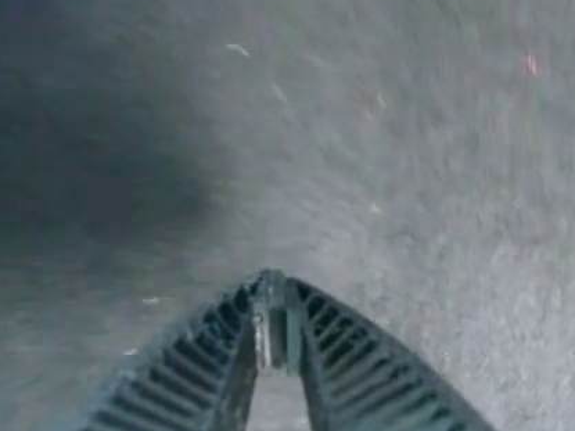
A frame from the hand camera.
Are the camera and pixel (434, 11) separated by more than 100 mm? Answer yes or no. Yes.
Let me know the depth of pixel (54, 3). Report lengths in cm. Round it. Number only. 15
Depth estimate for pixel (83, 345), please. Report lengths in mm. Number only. 161
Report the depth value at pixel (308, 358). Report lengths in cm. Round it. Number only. 11
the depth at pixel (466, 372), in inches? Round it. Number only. 7
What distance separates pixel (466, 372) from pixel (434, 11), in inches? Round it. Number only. 4
